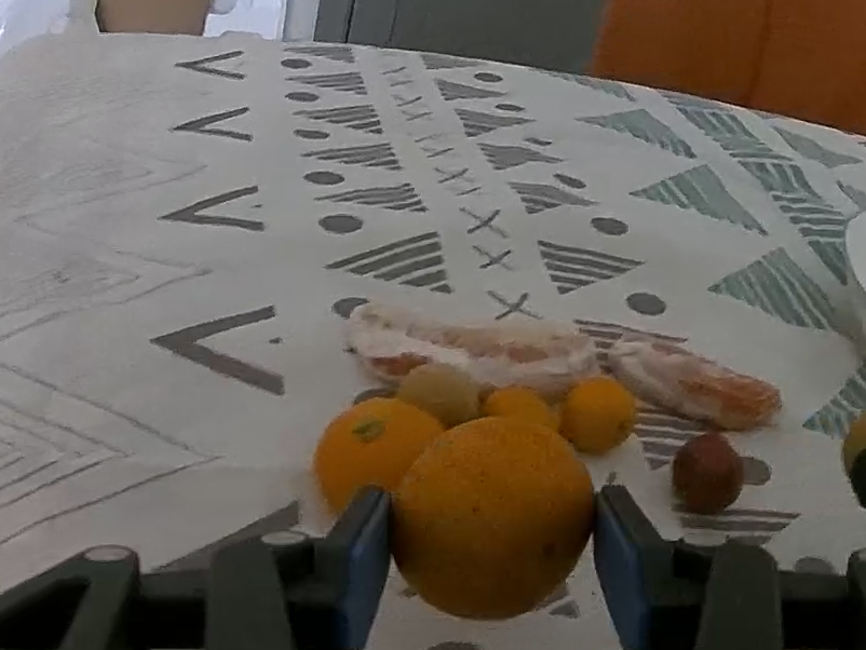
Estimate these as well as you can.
With respect to the small yellow-green round fruit seen at <442, 390>, where is the small round yellow-brown fruit seen at <496, 506> in depth from the camera: farther or closer?
(A) farther
(B) closer
(B) closer
For grasp planning: is the width of the small round yellow-brown fruit seen at <496, 506> less than 0.02 m?
(A) No
(B) Yes
(A) No
